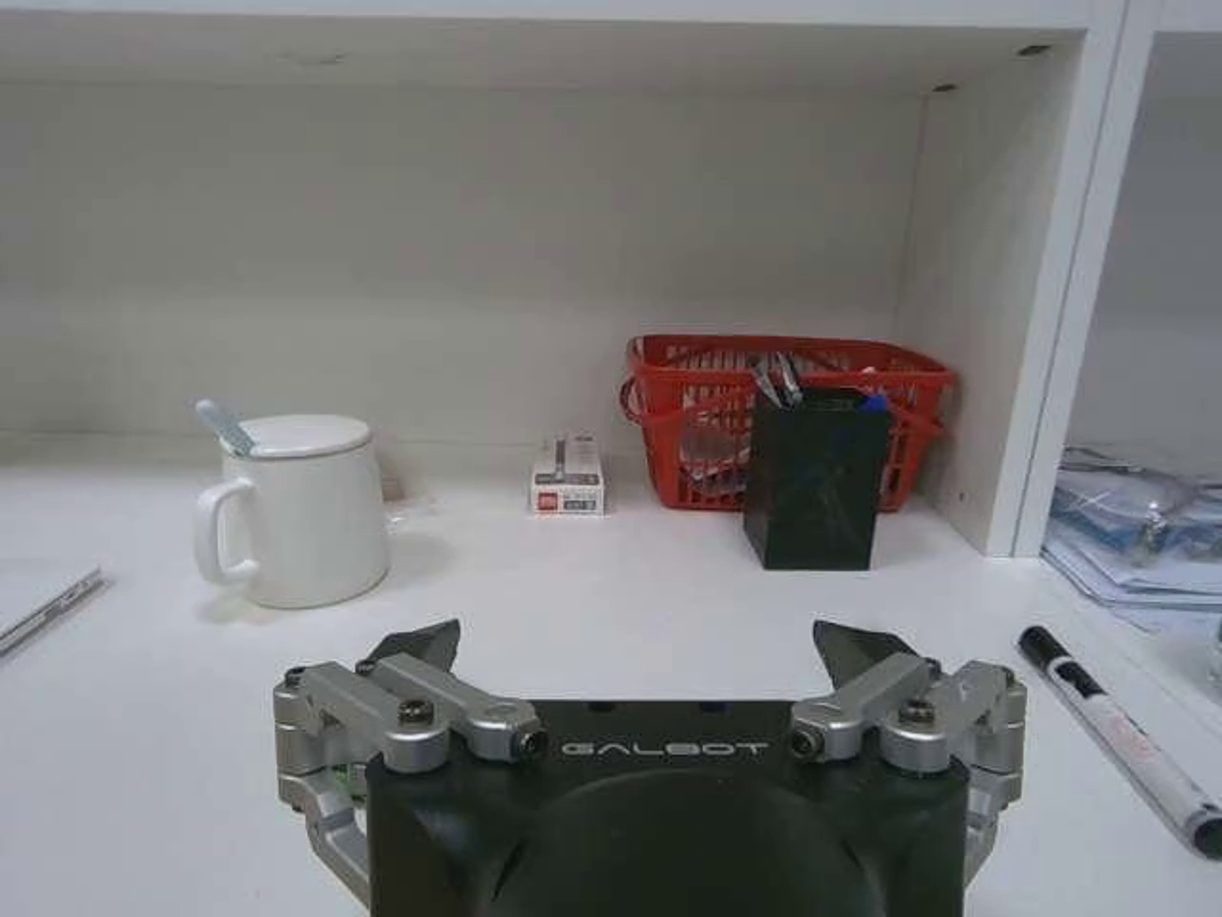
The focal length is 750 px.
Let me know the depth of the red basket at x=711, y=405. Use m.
0.541 m
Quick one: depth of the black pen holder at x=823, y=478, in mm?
472 mm
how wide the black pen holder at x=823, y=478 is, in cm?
8.4 cm
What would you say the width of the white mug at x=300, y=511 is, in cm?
10.4 cm
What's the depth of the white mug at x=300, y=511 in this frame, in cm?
41.3 cm
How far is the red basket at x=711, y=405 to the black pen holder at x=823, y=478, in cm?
10.6 cm
